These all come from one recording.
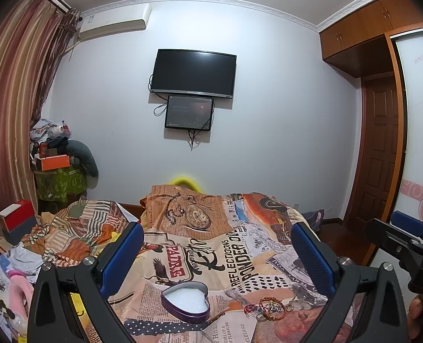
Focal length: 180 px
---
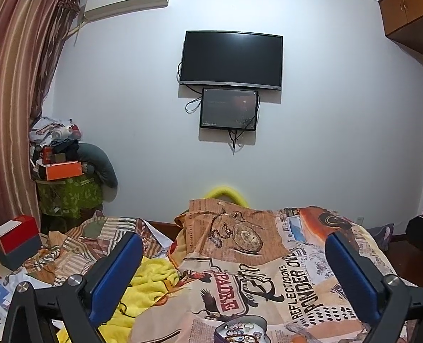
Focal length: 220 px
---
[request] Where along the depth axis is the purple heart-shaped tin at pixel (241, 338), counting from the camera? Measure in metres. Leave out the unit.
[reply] 0.30
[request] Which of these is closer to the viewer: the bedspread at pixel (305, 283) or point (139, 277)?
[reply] bedspread at pixel (305, 283)
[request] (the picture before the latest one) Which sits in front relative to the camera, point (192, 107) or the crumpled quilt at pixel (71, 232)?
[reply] crumpled quilt at pixel (71, 232)
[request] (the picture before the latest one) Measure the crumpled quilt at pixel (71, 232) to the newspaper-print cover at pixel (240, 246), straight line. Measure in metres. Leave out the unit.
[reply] 0.83
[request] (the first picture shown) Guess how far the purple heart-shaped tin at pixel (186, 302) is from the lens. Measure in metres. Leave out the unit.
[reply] 0.28
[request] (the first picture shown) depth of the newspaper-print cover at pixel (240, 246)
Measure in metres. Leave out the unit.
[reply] 0.52
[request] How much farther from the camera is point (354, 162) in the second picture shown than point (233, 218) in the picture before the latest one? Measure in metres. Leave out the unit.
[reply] 0.66
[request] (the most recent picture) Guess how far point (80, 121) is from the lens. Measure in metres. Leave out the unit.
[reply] 1.67
